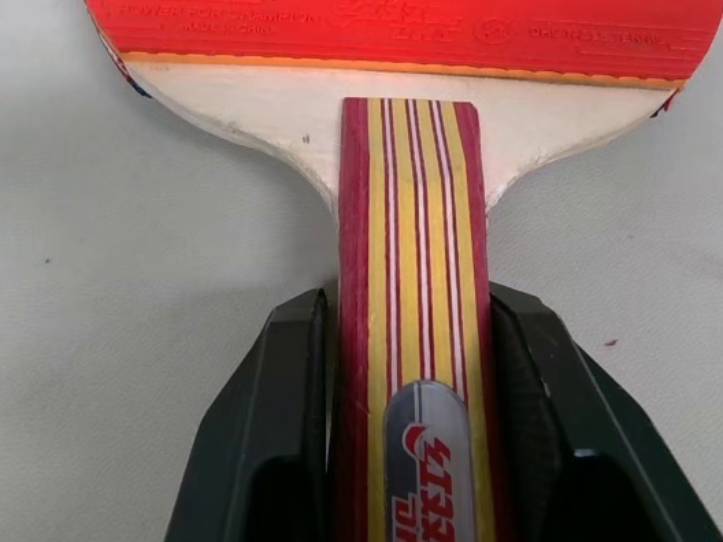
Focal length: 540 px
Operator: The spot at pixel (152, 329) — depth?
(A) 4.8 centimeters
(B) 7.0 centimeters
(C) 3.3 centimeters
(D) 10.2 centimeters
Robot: (D) 10.2 centimeters
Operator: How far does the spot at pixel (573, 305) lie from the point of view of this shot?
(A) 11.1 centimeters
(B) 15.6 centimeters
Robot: (A) 11.1 centimeters
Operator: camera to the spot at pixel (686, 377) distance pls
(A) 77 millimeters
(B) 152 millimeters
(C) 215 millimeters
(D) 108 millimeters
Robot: (D) 108 millimeters
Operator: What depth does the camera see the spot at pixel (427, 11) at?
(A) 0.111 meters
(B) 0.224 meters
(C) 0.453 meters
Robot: (A) 0.111 meters
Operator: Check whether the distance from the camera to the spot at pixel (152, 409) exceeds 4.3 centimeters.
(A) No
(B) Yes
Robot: (B) Yes
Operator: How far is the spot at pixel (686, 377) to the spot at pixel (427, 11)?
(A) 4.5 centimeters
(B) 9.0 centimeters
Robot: (B) 9.0 centimeters
